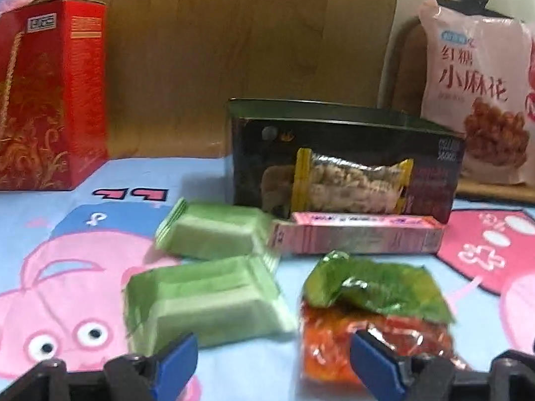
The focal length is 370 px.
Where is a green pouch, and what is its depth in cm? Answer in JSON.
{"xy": [229, 299], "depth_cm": 18.2}
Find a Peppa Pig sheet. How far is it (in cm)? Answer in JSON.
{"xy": [11, 281], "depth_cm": 19.9}
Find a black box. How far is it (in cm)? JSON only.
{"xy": [268, 130], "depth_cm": 25.2}
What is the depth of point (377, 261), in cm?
23.4
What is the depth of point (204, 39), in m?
0.384
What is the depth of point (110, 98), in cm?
40.2
